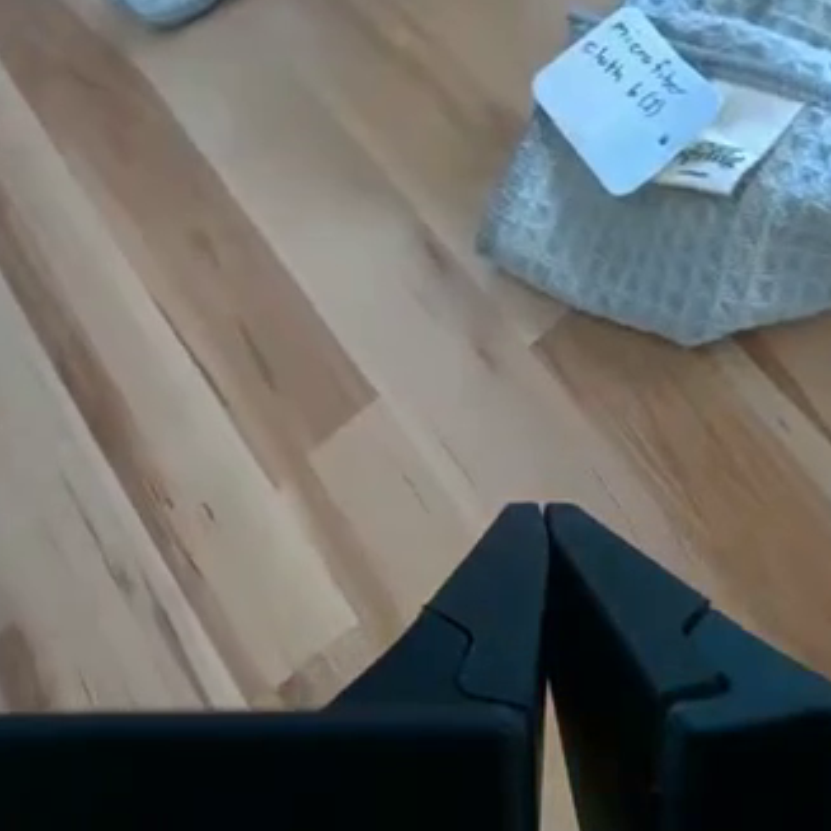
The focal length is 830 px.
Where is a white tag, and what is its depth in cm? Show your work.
Position in the image: (628, 102)
Edge pixels: (570, 144), (680, 57)
Apparent span = √((680 - 570)² + (144 - 57)²) = 140 px
Real span ≈ 3.6 cm
Distance from the camera = focal length · real span / apparent span = 830 · 3.6 / 140 = 21.3 cm
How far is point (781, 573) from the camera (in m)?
0.211
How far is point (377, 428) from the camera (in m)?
0.250
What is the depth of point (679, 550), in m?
0.219
